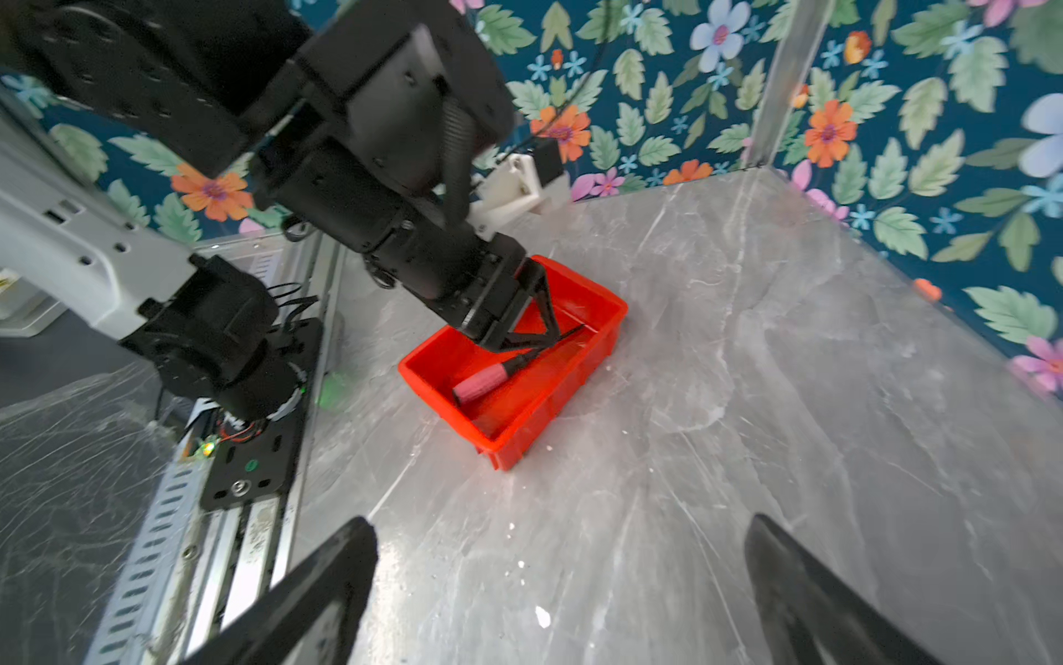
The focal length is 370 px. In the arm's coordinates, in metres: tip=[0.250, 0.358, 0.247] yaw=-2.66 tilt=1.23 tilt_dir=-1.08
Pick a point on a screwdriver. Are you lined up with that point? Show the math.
Screwdriver: pixel (496, 375)
Spot straight below the gripper: (555, 641)
Gap right in the image ~ -0.056 m
Gap up in the image ~ 0.191 m
Image right, in the arm's axes = (cos(yaw), sin(yaw)) = (cos(-2.66), sin(-2.66)) = (-0.886, -0.463)
Image up, in the arm's axes = (-sin(yaw), cos(yaw)) = (0.463, -0.886)
Move = gap right * image right + gap up * image up = -0.056 * (-0.886, -0.463) + 0.191 * (0.463, -0.886) = (0.138, -0.143) m
Target = tip + move = (0.250, 0.358) + (0.138, -0.143) = (0.388, 0.215) m
Length of the move = sqrt(0.138**2 + (-0.143)**2) = 0.199 m
Lined up (within 0.02 m)? 0.199 >= 0.02, so no
